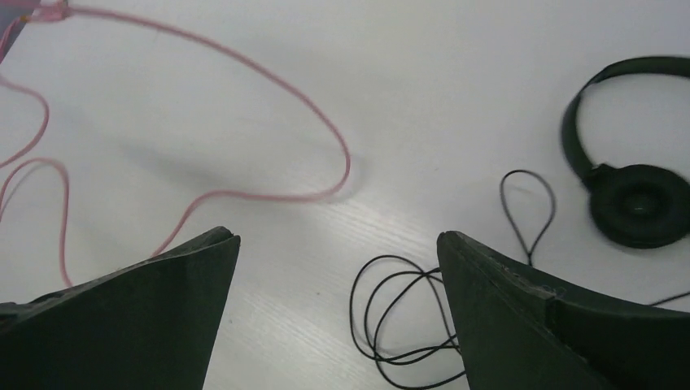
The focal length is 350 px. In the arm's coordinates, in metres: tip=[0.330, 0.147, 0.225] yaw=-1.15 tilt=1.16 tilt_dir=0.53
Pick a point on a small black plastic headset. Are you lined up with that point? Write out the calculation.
Small black plastic headset: at (631, 191)
Where the gripper would land if it went straight down: (388, 268)
Gap right in the picture: about 0.205 m
Gap up in the picture: about 0.058 m
Picture right, in the arm's axes = (cos(yaw), sin(yaw)) = (cos(-1.15), sin(-1.15)) = (0.408, -0.913)
Picture up, in the arm's axes = (-sin(yaw), cos(yaw)) = (0.913, 0.408)
Move = gap right * picture right + gap up * picture up = 0.205 * (0.408, -0.913) + 0.058 * (0.913, 0.408) = (0.137, -0.164) m
Target = tip + move = (0.330, 0.147) + (0.137, -0.164) = (0.467, -0.017) m
Length of the move = sqrt(0.137^2 + (-0.164)^2) = 0.214 m
Lined up (within 0.02 m)? 0.214 >= 0.02, so no
